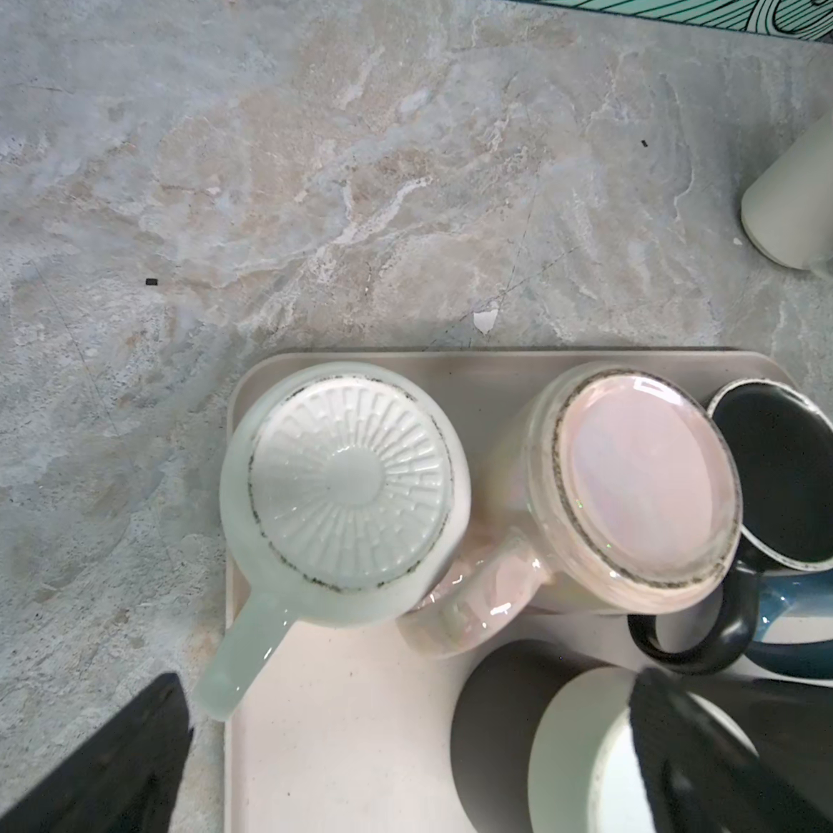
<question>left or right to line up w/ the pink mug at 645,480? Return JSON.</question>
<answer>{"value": "right"}</answer>
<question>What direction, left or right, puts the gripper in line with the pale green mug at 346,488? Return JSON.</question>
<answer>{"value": "left"}</answer>
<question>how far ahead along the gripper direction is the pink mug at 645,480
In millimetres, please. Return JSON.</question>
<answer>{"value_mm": 81}</answer>
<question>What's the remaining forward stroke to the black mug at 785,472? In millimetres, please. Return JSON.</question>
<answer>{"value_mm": 115}</answer>
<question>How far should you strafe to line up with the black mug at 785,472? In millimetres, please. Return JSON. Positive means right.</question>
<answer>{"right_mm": 166}</answer>
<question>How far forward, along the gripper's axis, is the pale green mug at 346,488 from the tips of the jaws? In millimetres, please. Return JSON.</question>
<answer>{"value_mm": 80}</answer>
